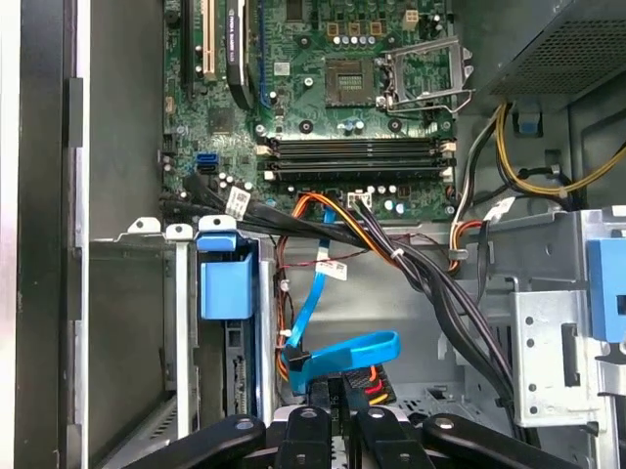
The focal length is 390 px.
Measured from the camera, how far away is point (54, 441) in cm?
15.9

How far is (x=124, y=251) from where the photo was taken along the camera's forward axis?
10.06 inches

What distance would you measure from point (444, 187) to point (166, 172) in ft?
0.762

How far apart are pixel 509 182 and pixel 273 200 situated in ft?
0.611

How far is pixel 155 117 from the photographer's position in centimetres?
30.6

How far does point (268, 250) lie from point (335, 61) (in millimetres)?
193

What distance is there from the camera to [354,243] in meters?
0.273

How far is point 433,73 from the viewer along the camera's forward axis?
33.0 cm

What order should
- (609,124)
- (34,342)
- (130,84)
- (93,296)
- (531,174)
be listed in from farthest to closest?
1. (531,174)
2. (609,124)
3. (130,84)
4. (93,296)
5. (34,342)

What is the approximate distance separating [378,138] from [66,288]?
0.246 m

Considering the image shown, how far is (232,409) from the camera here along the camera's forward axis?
7.11 inches

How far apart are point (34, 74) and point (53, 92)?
0.011m

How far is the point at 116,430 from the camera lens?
0.227 m

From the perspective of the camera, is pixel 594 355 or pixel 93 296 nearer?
pixel 594 355

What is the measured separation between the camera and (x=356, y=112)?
1.079 ft

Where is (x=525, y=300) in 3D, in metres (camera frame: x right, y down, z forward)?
(0.098, 0.028, 0.175)

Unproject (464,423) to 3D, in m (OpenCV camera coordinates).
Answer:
(0.042, 0.051, 0.105)

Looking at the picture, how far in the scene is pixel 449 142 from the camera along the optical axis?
0.314 meters

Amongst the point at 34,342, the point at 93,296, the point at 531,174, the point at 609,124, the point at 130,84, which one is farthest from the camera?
the point at 531,174

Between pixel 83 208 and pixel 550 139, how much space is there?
362 mm

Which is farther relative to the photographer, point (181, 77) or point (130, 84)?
point (181, 77)

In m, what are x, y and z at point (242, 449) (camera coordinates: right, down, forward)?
(-0.017, 0.054, 0.098)

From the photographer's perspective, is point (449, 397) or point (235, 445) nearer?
point (235, 445)
